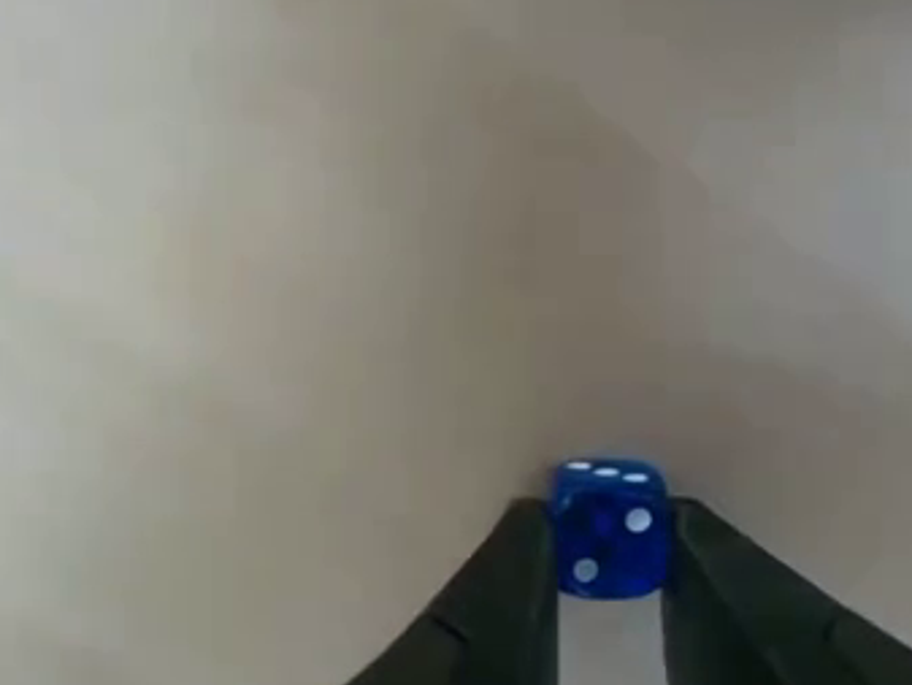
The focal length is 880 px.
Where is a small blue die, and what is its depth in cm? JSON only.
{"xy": [610, 491], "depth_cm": 10.0}
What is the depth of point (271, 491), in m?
0.107
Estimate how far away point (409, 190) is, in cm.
10.1
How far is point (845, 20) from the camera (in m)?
0.098
